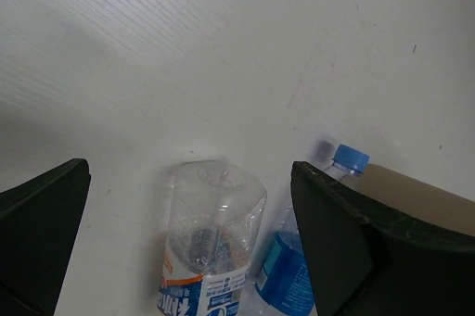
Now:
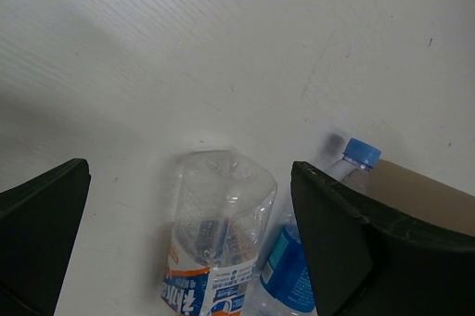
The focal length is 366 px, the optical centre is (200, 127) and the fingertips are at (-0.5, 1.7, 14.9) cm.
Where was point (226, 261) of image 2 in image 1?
[219, 268]
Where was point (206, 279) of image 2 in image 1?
[199, 287]
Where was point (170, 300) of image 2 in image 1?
[165, 309]
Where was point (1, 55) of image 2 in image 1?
out of view
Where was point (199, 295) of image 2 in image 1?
[194, 303]
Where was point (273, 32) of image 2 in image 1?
[258, 44]
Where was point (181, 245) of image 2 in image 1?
[175, 254]
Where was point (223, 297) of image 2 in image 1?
[217, 305]
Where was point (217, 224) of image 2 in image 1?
[209, 233]
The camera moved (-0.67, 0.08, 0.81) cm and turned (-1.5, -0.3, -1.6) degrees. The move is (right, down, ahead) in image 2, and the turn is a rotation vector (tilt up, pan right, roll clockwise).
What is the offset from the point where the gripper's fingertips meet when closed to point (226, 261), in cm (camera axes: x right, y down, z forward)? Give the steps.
Same point in image 1: (219, 268)
Lens distortion: small
With the camera's turn undone = (219, 268) rotated by (1.5, 0.3, 1.6) degrees = (217, 258)
Shift in x = 217 - 226 = -9 px, too small to triangulate
Estimated depth ≈ 27.3 cm
Right of the camera = (x - centre x) × depth / focal length = (226 - 200) × 27.3 / 366 = 1.9 cm
Down from the camera = (y - centre y) × depth / focal length = (261 - 127) × 27.3 / 366 = 10.0 cm
Offset = (right, down, depth) - fingertips = (1.9, 10.0, 27.3) - (-0.5, 1.7, 14.9) = (2.4, 8.3, 12.4) cm
Between the fingers? no
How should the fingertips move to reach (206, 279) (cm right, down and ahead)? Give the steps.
Same point in image 1: (199, 287)
Lens distortion: small
With the camera's turn undone = (199, 287) rotated by (1.5, 0.3, 1.6) degrees = (197, 276)
Shift in x = 197 - 206 = -9 px, too small to triangulate
Estimated depth ≈ 27.2 cm
Right of the camera = (x - centre x) × depth / focal length = (206 - 200) × 27.2 / 366 = 0.4 cm
Down from the camera = (y - centre y) × depth / focal length = (279 - 127) × 27.2 / 366 = 11.3 cm
Offset = (right, down, depth) - fingertips = (0.4, 11.3, 27.2) - (-0.5, 1.7, 14.9) = (0.9, 9.6, 12.3) cm
Between the fingers? no
